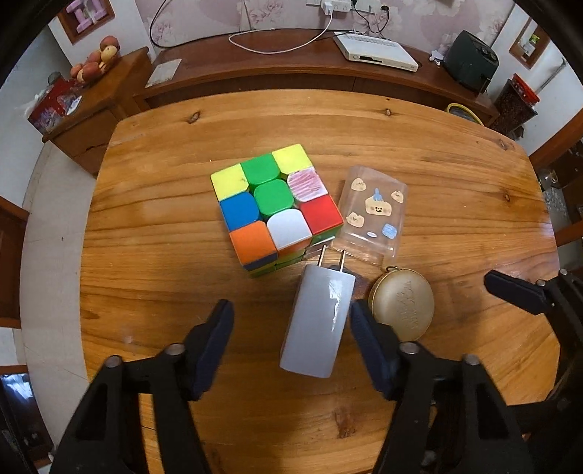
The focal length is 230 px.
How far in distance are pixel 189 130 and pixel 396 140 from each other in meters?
0.199

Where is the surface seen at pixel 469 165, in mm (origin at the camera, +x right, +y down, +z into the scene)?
(203, -83, 193)

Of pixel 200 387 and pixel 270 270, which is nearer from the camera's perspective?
pixel 200 387

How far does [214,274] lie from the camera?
0.493 ft

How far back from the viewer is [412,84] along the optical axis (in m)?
0.665

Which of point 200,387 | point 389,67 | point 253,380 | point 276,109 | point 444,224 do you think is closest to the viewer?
point 200,387

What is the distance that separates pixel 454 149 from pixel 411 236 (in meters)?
0.138

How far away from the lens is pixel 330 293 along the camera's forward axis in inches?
4.20

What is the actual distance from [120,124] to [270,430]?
33.8cm

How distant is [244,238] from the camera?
4.09 inches

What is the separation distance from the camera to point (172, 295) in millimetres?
144

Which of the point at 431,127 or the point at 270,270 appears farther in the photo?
the point at 431,127

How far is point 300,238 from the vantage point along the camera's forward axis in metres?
0.105

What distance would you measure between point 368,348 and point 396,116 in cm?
22.9

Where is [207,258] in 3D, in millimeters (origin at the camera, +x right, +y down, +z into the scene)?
(-59, 15, 153)

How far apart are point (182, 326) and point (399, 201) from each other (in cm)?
17.4

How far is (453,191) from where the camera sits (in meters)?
0.180

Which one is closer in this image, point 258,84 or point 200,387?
point 200,387

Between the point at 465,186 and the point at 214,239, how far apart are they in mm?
245

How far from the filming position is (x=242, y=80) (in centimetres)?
67.2

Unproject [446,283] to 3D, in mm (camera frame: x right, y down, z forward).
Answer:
(128, 37, 155)

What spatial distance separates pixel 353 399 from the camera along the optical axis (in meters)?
0.128

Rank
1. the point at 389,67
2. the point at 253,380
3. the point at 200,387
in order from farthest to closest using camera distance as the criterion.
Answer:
1. the point at 389,67
2. the point at 253,380
3. the point at 200,387
